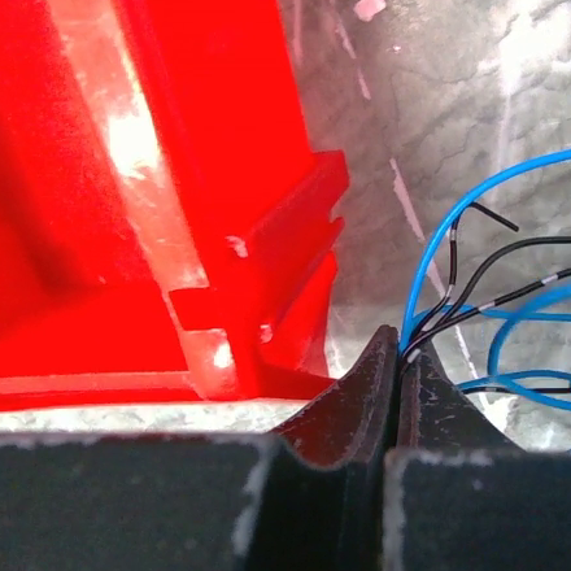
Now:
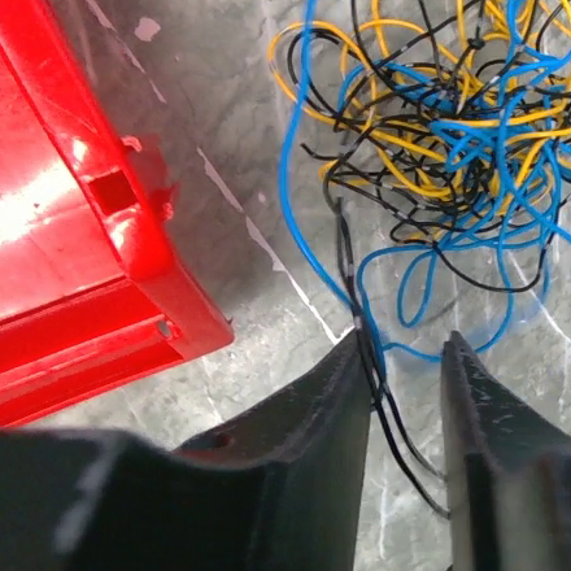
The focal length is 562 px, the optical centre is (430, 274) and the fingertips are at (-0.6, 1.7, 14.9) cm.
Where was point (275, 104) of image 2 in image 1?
[499, 127]
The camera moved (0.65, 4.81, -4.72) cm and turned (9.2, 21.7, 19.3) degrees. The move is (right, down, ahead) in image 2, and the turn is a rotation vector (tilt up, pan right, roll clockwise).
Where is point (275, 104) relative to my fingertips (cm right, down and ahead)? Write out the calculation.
In image 1: (499, 127)
Lens distortion: small
Corrected for the turn = (499, 127) rotated by (-9.2, -21.7, -19.3) degrees = (249, 238)
Shift in y = 238 - 104 = 134 px
Pixels from centre = 238 - 274 = -36 px
Depth = (focal length * move down - pixels from centre * move ahead) / shift = (562 * 4.81 - (-36) * (-4.72)) / 134 = (2703.22 - 169.92) / 134 = 2533.3 / 134 = 18.9 cm
Right of the camera = (x - centre x) * depth / focal length = (275 - 430) * 18.9 / 562 = -5.2 cm
Down from the camera = (y - centre y) * depth / focal length = (104 - 274) * 18.9 / 562 = -5.7 cm
Offset = (right, down, depth) - fingertips = (-5.2, -5.7, 18.9) - (-0.6, 1.7, 14.9) = (-4.6, -7.4, 4.0) cm
Between the fingers? no
